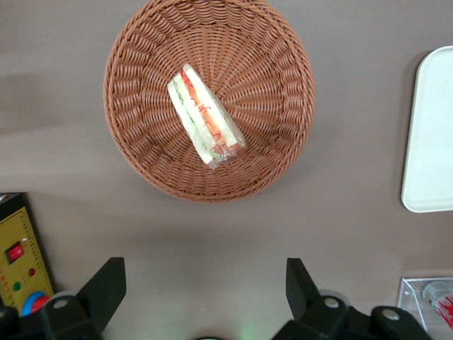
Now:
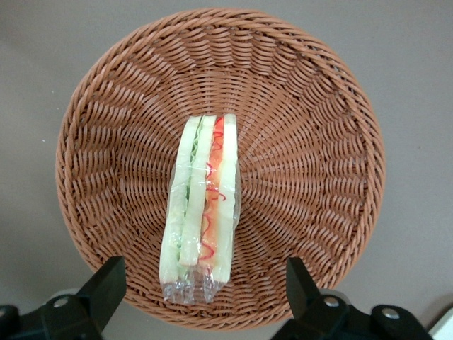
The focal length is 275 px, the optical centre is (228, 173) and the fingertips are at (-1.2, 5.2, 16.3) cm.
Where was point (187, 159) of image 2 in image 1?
[180, 104]
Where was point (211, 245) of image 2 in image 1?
[217, 131]
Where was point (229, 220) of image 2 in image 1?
[218, 115]
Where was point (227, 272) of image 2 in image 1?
[233, 138]
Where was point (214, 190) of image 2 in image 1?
[203, 108]
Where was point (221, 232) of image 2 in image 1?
[217, 122]
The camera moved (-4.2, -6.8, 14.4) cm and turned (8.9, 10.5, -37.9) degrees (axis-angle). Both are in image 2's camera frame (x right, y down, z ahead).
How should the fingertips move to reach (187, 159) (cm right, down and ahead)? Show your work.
Same point in image 1: (180, 104)
Lens distortion: small
Corrected for the turn = (180, 104) rotated by (-8.9, -10.5, 37.9) degrees = (172, 113)
Parallax in y = 113 - 159 = -46 px
Pixels from centre = 113 - 173 = -60 px
Depth = (focal length × move down - pixels from centre × move ahead) / parallax = (275 × (-6.8) - (-60) × 14.4) / (-46) = (-1870 - (-864)) / (-46) = -1006 / (-46) = 21.9 cm
Right of the camera = (x - centre x) × depth / focal length = (187 - 228) × 21.9 / 275 = -3.3 cm
Down from the camera = (y - centre y) × depth / focal length = (159 - 173) × 21.9 / 275 = -1.1 cm
From the fingertips = (right, down, depth) - fingertips = (-3.3, -1.1, 21.9) - (-1.2, 5.2, 16.3) = (-2.1, -6.3, 5.6) cm
Would the fingertips close on that exact spot? no
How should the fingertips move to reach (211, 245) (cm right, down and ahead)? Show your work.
Same point in image 1: (217, 131)
Lens distortion: small
Corrected for the turn = (217, 131) rotated by (-8.9, -10.5, 37.9) degrees = (184, 157)
Parallax in y = 157 - 245 = -88 px
Pixels from centre = 157 - 173 = -16 px
Depth = (focal length × move down - pixels from centre × move ahead) / parallax = (275 × (-6.8) - (-16) × 14.4) / (-88) = (-1870 - (-230.4)) / (-88) = -1639.6 / (-88) = 18.6 cm
Right of the camera = (x - centre x) × depth / focal length = (211 - 228) × 18.6 / 275 = -1.1 cm
Down from the camera = (y - centre y) × depth / focal length = (245 - 173) × 18.6 / 275 = 4.9 cm
From the fingertips = (right, down, depth) - fingertips = (-1.1, 4.9, 18.6) - (-1.2, 5.2, 16.3) = (0.1, -0.3, 2.3) cm
Would the fingertips close on that exact spot? no
